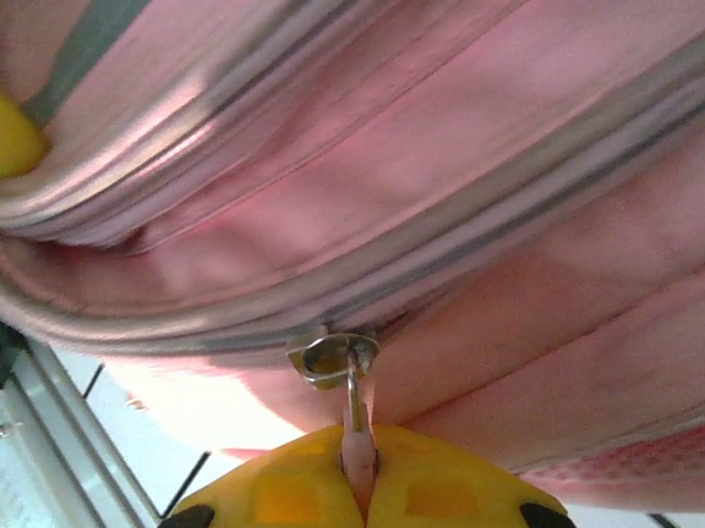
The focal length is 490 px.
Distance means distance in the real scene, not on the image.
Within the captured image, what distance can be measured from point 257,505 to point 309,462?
0.011m

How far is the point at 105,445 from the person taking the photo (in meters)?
0.306

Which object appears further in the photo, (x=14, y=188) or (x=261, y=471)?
(x=14, y=188)

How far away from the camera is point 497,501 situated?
62mm

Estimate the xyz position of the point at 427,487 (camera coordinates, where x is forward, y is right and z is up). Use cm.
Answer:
(7.0, 1.1, -3.3)

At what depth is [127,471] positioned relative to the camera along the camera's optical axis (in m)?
0.295

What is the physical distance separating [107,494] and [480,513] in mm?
319

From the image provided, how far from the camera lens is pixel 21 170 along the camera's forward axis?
0.109 metres

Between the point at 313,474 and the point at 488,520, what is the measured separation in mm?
26

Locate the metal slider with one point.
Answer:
(334,355)

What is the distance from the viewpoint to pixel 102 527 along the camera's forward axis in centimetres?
30.5

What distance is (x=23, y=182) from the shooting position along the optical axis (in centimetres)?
10.5

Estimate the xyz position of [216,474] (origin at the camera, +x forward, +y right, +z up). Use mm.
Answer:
(260, -74, -115)

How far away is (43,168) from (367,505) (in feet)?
0.333

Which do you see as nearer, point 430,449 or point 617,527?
point 430,449

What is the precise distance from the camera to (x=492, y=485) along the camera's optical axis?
2.61 inches

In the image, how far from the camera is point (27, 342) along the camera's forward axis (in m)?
0.355

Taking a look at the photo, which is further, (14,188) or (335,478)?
(14,188)
